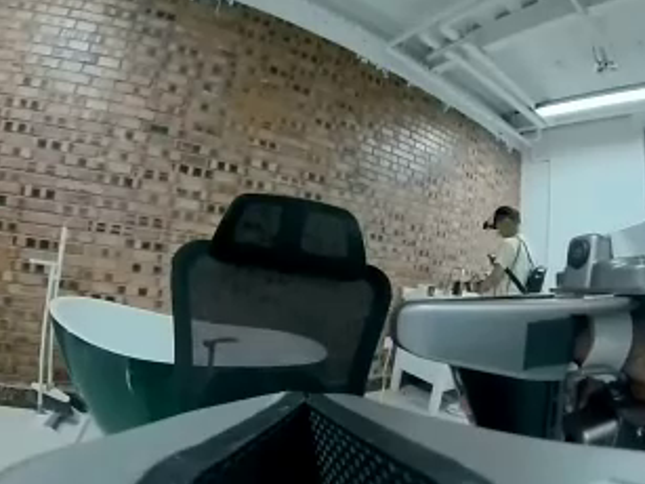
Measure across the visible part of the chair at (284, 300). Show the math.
True span ≈ 50.5 cm
Edges: (173, 304), (389, 298)
Span in the image = √((389 - 173)² + (304 - 298)²) = 216 px
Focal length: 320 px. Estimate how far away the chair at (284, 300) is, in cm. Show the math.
Depth = focal length × true span / span in the image = 320 × 50.5 / 216 = 74.8 cm
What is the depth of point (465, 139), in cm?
263.7
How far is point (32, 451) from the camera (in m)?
0.96
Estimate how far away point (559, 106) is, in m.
2.05
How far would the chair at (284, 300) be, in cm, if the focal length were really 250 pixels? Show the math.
Depth = focal length × true span / span in the image = 250 × 50.5 / 216 = 58.4 cm
